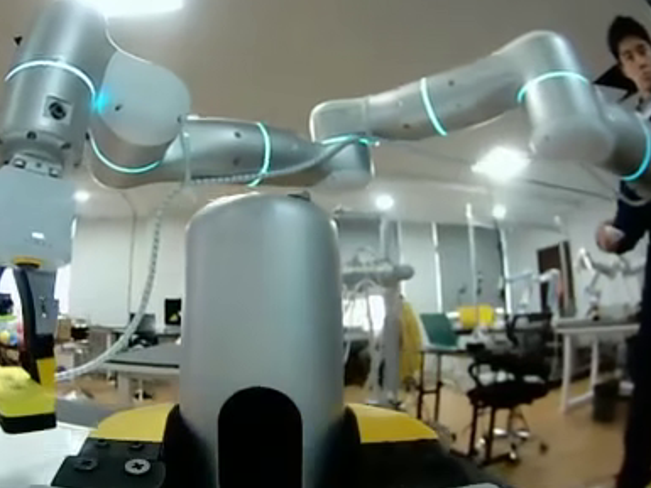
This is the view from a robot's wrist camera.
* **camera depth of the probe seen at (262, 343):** 3.3 inches.
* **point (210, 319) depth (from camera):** 3.4 inches.
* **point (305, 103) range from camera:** 111.7 inches.
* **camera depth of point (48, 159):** 8.9 inches.
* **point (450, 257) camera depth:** 208.9 inches.
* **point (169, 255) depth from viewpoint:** 176.7 inches.
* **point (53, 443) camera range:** 11.2 inches.
